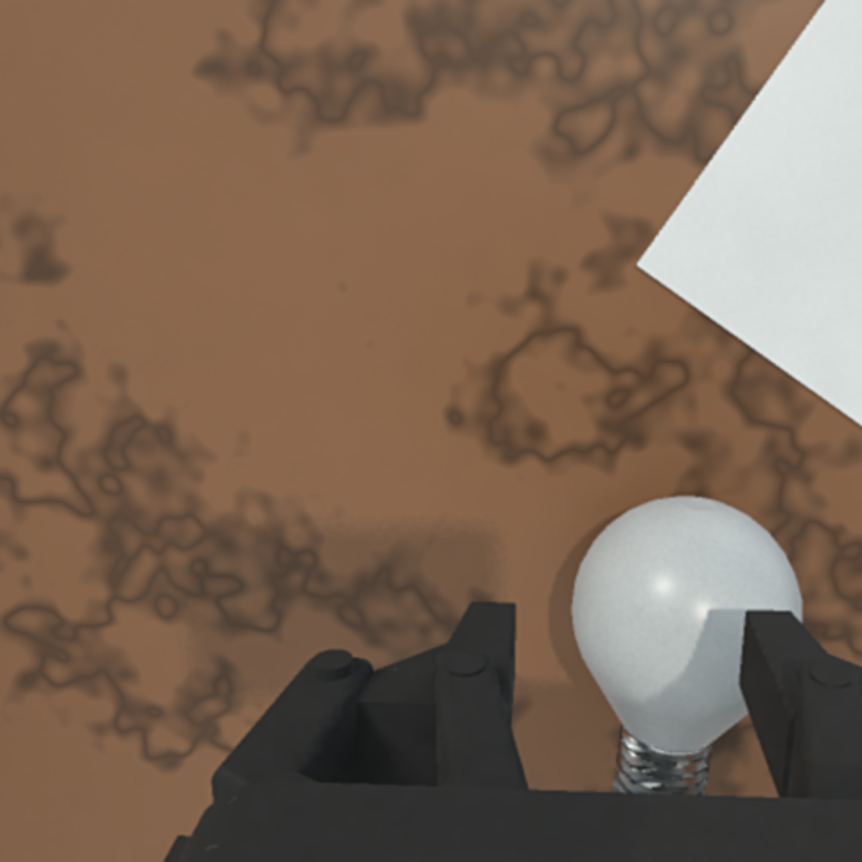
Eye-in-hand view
### Gripper needs to face the point at x=234, y=331. What's the shift across and up/down? Use centimeters. Answer in a sentence.
Correction is 6.8 centimetres left and 3.4 centimetres up.

### How far are you from the bulb? Measure from the fingertips. Use centimeters. Answer in a sentence.
The fingertips are 1.6 centimetres from the bulb.

### How far must you still advance to be level with the point at x=234, y=331? Use centimeters. Tell me briefly.
Estimated 5.1 centimetres.

### In the image from the wrist camera, what shift lines the gripper up on the point at x=692, y=756? Use centimeters. Answer in a sentence.
Go 1.4 centimetres right and 3.5 centimetres down.

